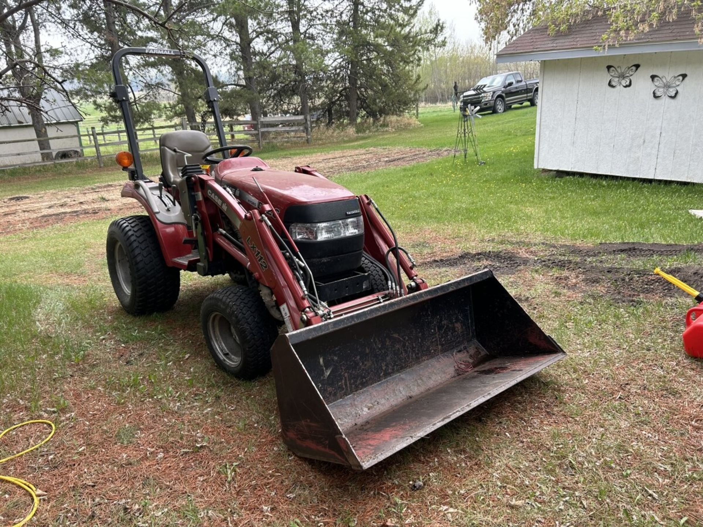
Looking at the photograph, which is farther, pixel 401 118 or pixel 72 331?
pixel 401 118

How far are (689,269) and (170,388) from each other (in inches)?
176

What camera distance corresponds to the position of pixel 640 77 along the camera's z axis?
897 centimetres

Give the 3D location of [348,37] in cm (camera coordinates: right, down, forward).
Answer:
(-11, -928, 2230)

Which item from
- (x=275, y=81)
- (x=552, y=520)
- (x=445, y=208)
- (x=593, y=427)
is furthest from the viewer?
(x=275, y=81)

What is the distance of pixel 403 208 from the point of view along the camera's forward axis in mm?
8906

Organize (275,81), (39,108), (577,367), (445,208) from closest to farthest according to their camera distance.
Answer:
(577,367), (39,108), (445,208), (275,81)

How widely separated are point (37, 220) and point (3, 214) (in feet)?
5.03

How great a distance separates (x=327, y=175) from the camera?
13.7 meters

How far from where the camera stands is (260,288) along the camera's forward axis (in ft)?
10.9

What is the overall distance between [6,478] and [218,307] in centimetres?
141

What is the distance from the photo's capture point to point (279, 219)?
129 inches

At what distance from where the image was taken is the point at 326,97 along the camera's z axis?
80.6 ft

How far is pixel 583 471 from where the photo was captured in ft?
8.55

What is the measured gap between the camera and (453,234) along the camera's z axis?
7.11m

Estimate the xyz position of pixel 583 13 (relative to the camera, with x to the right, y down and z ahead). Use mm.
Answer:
(4177, -4507, 9812)

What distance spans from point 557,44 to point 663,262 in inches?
232

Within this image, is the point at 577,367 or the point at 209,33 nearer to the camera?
the point at 577,367

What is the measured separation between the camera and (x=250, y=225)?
3.26 meters

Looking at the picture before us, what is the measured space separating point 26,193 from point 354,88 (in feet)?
47.6

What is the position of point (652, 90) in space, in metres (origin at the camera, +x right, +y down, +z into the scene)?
(4.91, -2.82, 8.88)

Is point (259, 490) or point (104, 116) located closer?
point (259, 490)

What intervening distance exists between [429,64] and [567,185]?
154 ft
